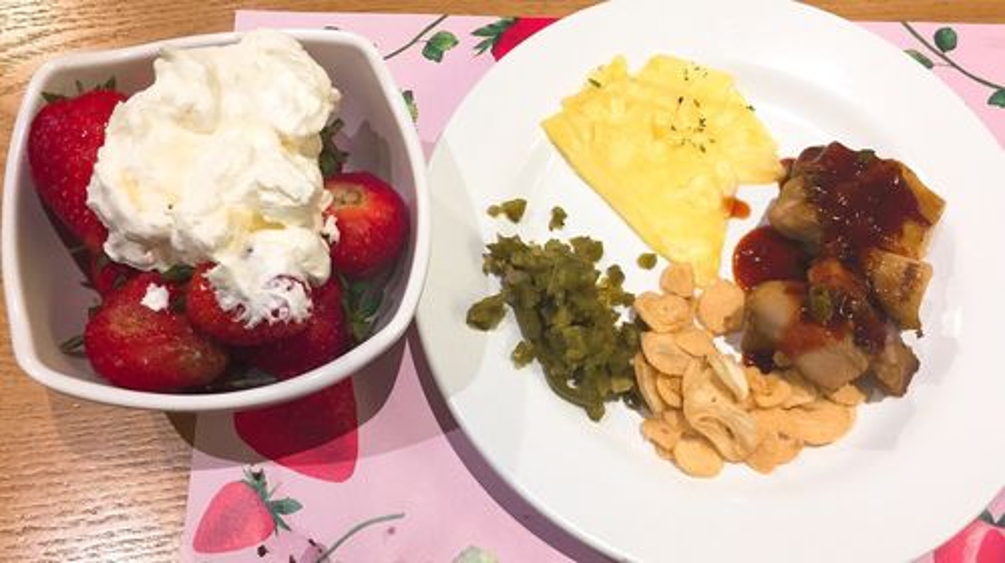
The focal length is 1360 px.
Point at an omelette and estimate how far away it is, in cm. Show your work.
Position in the image: (666, 151)
Edge pixels: (585, 85), (728, 206)
Span in the image = √((728 − 585)² + (206 − 85)²) = 187 px
Physical span ≈ 6.8 cm
Depth = focal length × physical span ÷ span in the image = 1360 × 6.8 ÷ 187 = 49.5 cm
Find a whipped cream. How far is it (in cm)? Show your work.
Position in the image: (224, 173)
Edge pixels: (218, 47), (248, 324)
Span in the image = √((248 − 218)² + (324 − 47)²) = 279 px
Physical span ≈ 7.5 cm
Depth = focal length × physical span ÷ span in the image = 1360 × 7.5 ÷ 279 = 36.6 cm
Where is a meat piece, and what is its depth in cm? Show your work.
Position in the image: (800, 336)
Edge pixels: (748, 296), (855, 379)
Span in the image = √((855 − 748)² + (379 − 296)²) = 135 px
Physical span ≈ 4.4 cm
Depth = focal length × physical span ÷ span in the image = 1360 × 4.4 ÷ 135 = 44.3 cm
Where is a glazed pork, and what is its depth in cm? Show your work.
Position in the image: (847, 270)
Edge pixels: (827, 389), (867, 151)
Span in the image = √((867 − 827)² + (389 − 151)²) = 241 px
Physical span ≈ 8.0 cm
Depth = focal length × physical span ÷ span in the image = 1360 × 8.0 ÷ 241 = 45.1 cm
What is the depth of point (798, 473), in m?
0.440
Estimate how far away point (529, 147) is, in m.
0.480
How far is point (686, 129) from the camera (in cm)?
49.9
